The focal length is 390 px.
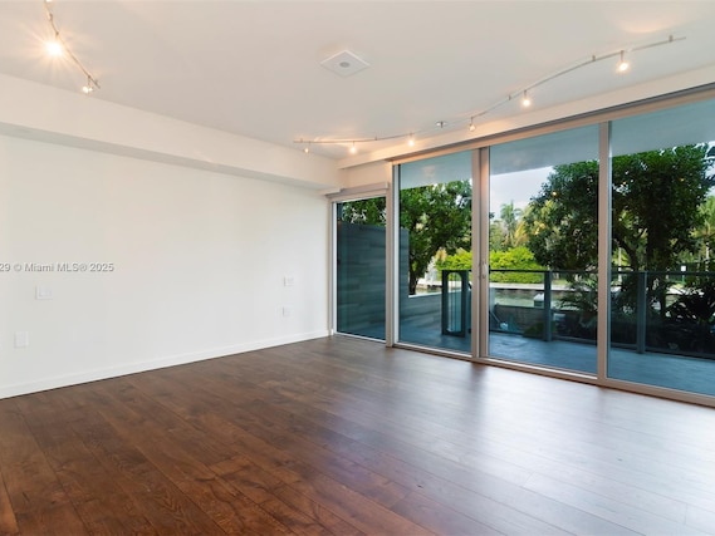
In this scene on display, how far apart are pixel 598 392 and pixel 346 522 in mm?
2798

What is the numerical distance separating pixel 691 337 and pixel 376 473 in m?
3.13

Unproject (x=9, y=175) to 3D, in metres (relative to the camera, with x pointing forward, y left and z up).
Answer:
(3.38, 3.07, 0.82)

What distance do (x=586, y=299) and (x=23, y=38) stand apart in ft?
16.8

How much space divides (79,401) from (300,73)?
333cm

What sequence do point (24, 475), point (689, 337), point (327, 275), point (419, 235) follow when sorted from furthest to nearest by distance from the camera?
1. point (327, 275)
2. point (419, 235)
3. point (689, 337)
4. point (24, 475)

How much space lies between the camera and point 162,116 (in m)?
3.96

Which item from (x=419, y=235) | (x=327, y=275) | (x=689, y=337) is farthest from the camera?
(x=327, y=275)

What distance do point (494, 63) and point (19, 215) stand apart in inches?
167

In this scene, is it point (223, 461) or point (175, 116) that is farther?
point (175, 116)

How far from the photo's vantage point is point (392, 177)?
17.5 ft

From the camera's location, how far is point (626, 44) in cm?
273

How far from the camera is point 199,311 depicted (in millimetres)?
4656

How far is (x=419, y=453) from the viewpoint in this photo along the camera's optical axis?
7.81 ft

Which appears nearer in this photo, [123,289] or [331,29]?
[331,29]

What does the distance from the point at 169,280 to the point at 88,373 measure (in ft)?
3.92

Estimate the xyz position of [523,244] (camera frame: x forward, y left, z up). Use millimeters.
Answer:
(4269, -1825, 262)

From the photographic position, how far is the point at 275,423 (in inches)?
111

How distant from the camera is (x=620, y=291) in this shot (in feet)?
12.0

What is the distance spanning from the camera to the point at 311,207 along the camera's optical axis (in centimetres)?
592

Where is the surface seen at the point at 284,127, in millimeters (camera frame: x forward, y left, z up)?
(4345, 821, 1583)

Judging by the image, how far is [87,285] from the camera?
3.82 m
